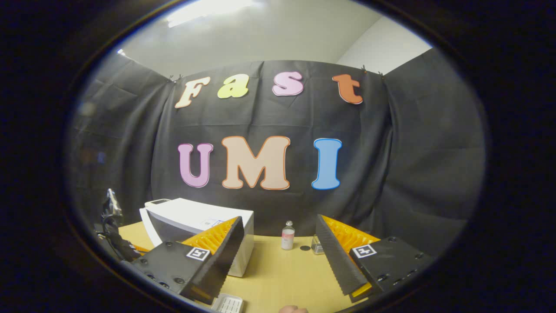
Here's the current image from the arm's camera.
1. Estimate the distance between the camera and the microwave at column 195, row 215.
Measured from the camera, the microwave at column 195, row 215 is 419 mm away.
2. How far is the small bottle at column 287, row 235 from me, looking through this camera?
The small bottle at column 287, row 235 is at a depth of 546 mm.
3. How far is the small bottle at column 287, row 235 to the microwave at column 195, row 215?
The straight-line distance between the small bottle at column 287, row 235 and the microwave at column 195, row 215 is 408 mm.
